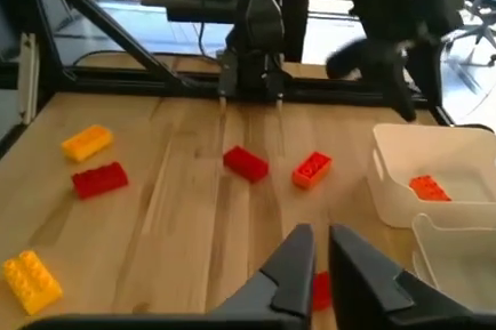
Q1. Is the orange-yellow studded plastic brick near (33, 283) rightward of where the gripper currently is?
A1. no

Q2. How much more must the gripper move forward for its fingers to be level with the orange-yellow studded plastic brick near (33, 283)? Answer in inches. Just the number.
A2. 8.3

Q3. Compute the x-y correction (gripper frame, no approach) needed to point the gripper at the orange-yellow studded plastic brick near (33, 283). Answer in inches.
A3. left 10.6, down 6.9

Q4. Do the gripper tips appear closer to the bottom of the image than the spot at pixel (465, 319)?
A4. no

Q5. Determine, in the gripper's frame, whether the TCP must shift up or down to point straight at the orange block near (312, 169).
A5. down

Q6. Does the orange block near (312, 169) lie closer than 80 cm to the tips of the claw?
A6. yes

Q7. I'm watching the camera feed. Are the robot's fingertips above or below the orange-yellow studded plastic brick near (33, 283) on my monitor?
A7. above

